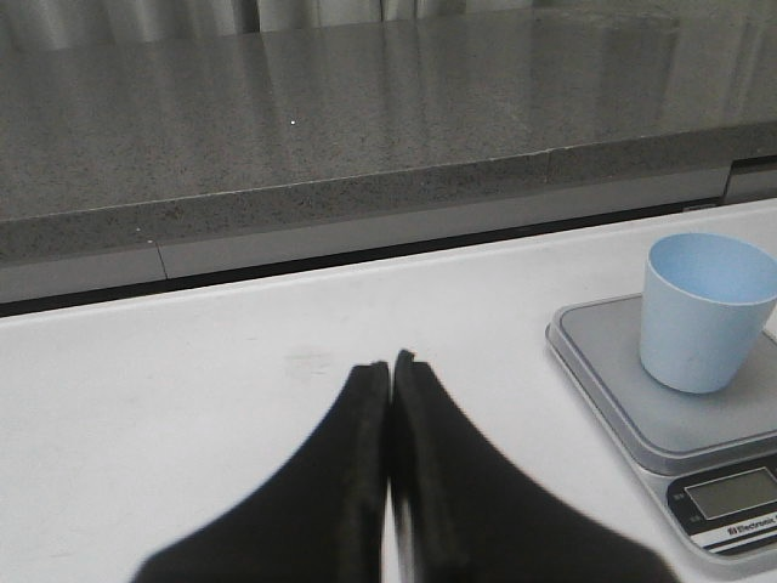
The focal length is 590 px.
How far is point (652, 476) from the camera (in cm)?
35.3
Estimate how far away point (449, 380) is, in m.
0.453
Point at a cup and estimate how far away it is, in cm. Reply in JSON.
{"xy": [710, 284], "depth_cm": 39.1}
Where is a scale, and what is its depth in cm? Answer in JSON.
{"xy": [699, 450], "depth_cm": 34.7}
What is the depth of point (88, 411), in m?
0.445
